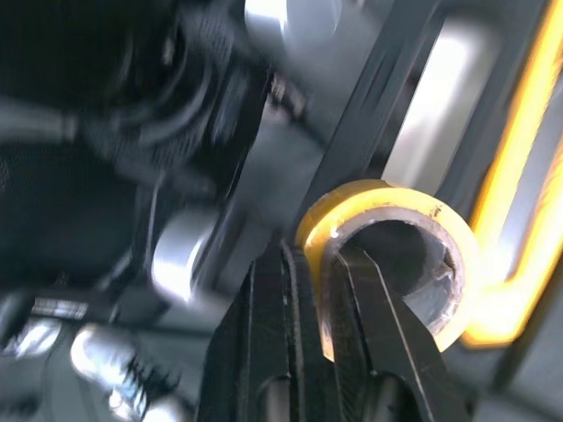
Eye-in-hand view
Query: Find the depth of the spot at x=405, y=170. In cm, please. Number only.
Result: 14.1
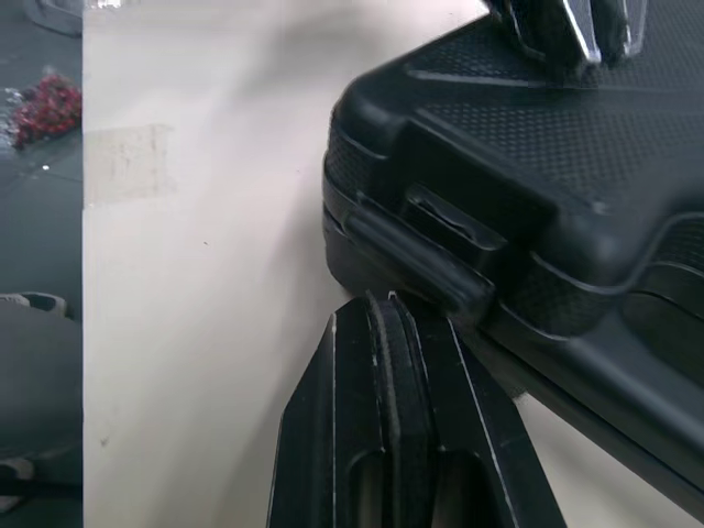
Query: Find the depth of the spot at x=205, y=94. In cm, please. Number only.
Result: 19.6
